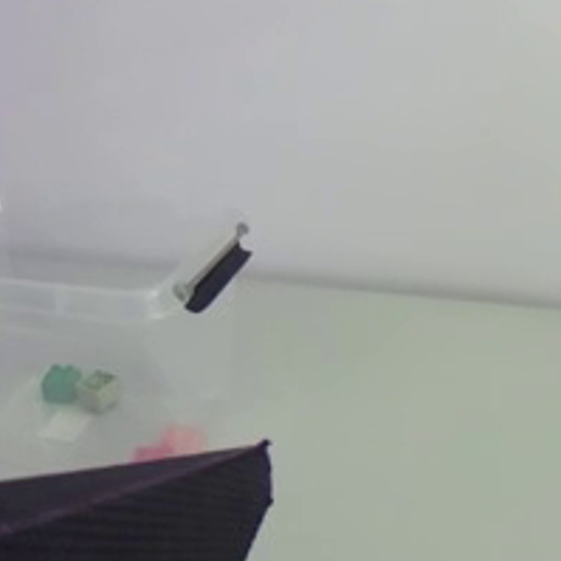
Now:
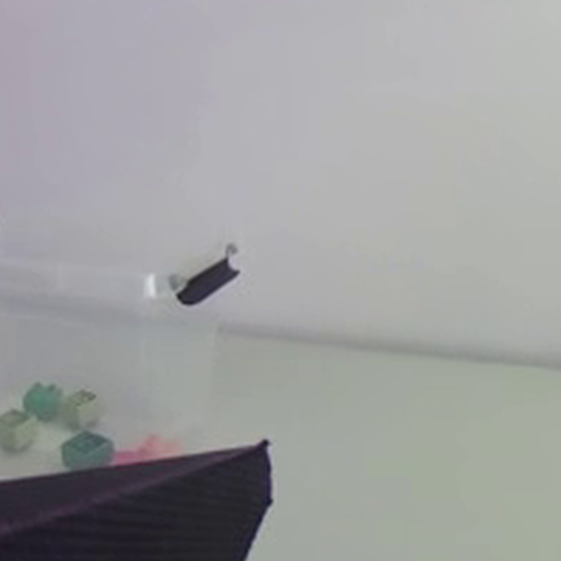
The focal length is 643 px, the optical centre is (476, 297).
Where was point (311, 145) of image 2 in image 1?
[328, 83]
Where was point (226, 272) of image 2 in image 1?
[238, 256]
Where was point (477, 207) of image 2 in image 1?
[507, 145]
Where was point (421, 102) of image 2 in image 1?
[445, 36]
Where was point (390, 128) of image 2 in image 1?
[412, 63]
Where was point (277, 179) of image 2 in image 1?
[294, 119]
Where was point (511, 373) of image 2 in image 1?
[541, 320]
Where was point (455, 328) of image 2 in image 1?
[483, 269]
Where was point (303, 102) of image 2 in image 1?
[318, 39]
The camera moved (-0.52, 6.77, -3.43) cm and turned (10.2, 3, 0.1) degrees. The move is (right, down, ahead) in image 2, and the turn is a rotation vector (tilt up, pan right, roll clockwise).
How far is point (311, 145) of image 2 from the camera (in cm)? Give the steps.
Match in image 1: (328, 83)
Lens distortion: too large to triangulate
Estimated depth ≈ 75.7 cm
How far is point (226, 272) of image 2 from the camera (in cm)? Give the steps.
Match in image 1: (238, 256)
Lens distortion: too large to triangulate
Estimated depth ≈ 45.3 cm
